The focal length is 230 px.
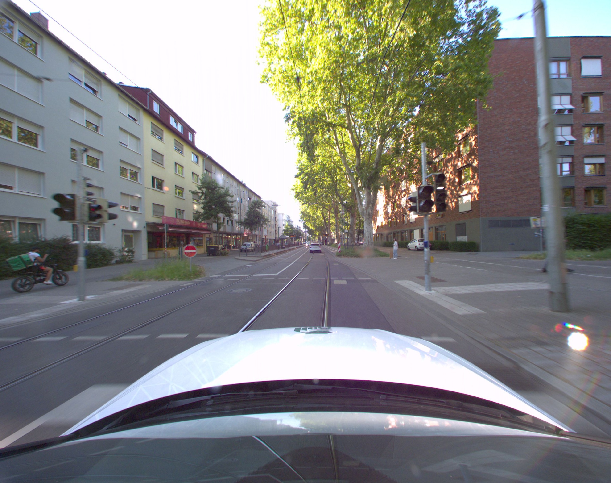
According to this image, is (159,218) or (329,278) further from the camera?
(159,218)

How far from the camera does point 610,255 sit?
11.8 metres

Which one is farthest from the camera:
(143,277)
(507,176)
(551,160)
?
(507,176)

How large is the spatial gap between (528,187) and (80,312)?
32.4 meters

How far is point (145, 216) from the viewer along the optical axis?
2267 cm

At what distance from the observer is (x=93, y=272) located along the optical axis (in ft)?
45.3

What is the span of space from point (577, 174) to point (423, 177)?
27.6 m

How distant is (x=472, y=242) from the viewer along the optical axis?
22338 millimetres

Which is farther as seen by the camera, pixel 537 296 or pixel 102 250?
pixel 102 250

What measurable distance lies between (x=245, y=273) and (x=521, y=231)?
86.2 feet

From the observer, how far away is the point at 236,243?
48.6 metres

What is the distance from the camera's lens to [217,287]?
8.07 meters

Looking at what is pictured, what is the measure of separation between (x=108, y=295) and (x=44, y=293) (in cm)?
274

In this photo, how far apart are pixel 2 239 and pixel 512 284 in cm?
2170

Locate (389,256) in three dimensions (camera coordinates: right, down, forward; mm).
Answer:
(7042, 1407, 20321)

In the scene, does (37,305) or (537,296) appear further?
(37,305)

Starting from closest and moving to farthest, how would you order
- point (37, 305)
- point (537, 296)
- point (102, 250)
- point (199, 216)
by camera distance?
point (537, 296), point (37, 305), point (102, 250), point (199, 216)

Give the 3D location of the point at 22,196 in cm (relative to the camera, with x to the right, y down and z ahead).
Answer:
(-1633, -244, 1299)

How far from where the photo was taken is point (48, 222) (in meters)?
14.3

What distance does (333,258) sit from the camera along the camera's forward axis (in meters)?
20.2

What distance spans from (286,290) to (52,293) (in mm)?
8064

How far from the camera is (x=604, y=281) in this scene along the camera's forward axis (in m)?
6.81

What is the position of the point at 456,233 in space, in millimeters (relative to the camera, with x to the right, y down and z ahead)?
(16847, -756, 26256)
